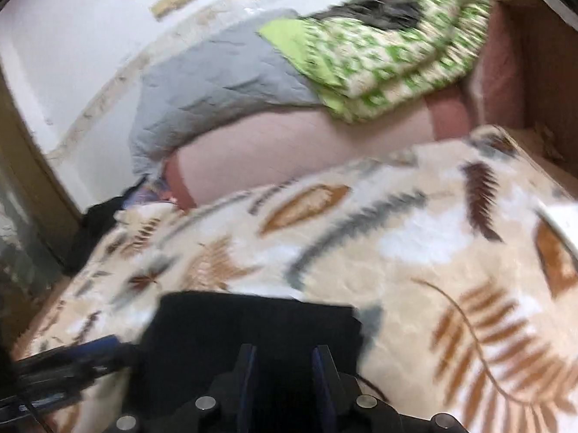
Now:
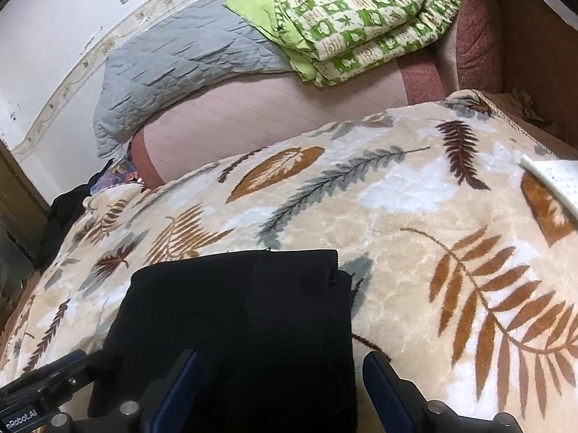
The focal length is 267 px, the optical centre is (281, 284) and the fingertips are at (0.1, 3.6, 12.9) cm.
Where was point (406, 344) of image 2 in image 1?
[405, 389]
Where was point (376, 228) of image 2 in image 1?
[390, 278]
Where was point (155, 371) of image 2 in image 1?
[181, 395]
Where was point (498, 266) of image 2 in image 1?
[498, 320]
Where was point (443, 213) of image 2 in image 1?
[454, 265]
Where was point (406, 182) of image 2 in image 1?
[423, 231]
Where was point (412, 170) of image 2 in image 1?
[430, 218]
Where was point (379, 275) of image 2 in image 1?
[388, 324]
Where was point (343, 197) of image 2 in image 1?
[364, 242]
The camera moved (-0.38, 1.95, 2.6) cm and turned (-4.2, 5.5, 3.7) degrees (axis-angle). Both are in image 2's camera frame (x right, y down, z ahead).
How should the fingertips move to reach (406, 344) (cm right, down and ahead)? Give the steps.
Match in image 1: (405, 389)
Lens distortion: too large to triangulate
Depth: about 15.5 cm
Right of the camera: about 8.0 cm
Down from the camera: about 3.9 cm
Offset = (right, down, depth) - fingertips = (8.0, 3.9, 15.5) - (0.1, 3.6, 12.9) = (7.9, 0.3, 2.6) cm
Is that point where the fingertips would close? no
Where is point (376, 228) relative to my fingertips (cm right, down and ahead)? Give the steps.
Match in image 1: (390, 278)
Lens distortion: too large to triangulate
Depth: about 22.1 cm
Right of the camera: about 8.4 cm
Down from the camera: about -4.9 cm
Offset = (right, down, depth) - fingertips = (8.4, -4.9, 22.1) - (0.1, 3.6, 12.9) = (8.3, -8.5, 9.2) cm
Is that point where the fingertips would close? no
